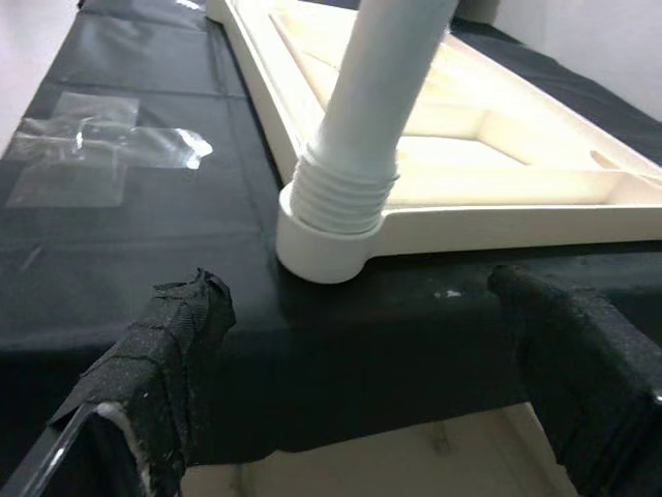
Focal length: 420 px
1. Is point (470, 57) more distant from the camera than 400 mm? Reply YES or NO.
YES.
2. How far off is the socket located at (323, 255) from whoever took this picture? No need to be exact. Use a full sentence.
Measured from the camera, the socket located at (323, 255) is 218 mm away.
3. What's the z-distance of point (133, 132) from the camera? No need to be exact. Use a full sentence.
The camera is separated from point (133, 132) by 312 mm.
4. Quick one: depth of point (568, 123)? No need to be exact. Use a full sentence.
Point (568, 123) is at a depth of 471 mm.
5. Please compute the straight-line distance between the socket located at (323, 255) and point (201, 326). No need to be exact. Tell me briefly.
Straight-line distance, the socket located at (323, 255) to point (201, 326): 137 mm.
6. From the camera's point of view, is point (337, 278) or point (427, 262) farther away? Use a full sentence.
Of point (427, 262) and point (337, 278), the one farther from the camera is point (427, 262).
